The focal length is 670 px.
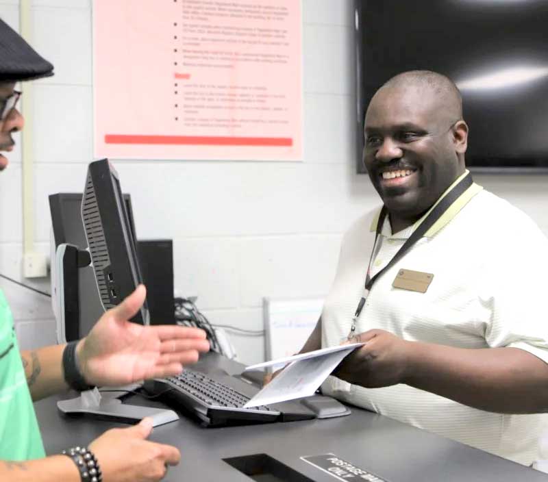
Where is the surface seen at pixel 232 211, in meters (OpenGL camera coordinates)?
(-0.15, 0.11, -2.49)

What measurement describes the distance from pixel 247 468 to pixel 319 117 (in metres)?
1.74

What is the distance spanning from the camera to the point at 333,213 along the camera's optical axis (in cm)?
261

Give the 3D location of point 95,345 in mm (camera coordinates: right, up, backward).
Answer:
(-278, -163, -1038)

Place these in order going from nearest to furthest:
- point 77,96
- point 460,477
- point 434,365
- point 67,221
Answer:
point 460,477, point 434,365, point 67,221, point 77,96

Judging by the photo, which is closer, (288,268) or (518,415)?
(518,415)

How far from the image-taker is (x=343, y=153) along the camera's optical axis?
8.57 feet

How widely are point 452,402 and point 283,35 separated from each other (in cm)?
160

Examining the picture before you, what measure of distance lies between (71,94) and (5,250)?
577 mm

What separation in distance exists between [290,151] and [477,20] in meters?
0.95

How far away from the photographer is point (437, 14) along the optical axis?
2.65 meters

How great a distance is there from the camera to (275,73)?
8.28 feet

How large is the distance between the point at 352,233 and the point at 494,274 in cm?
57

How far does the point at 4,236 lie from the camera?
223 cm

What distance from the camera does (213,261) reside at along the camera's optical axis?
2.46 meters

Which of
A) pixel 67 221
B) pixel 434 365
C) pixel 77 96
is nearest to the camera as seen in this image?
pixel 434 365

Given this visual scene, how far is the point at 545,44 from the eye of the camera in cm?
281

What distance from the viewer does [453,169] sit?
1686 millimetres

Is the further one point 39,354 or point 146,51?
point 146,51

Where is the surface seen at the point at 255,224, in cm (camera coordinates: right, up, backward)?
(-7, 6, -251)

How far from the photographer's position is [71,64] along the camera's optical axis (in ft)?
7.55

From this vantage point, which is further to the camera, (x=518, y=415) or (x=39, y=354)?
(x=518, y=415)

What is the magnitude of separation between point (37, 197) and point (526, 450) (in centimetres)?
169
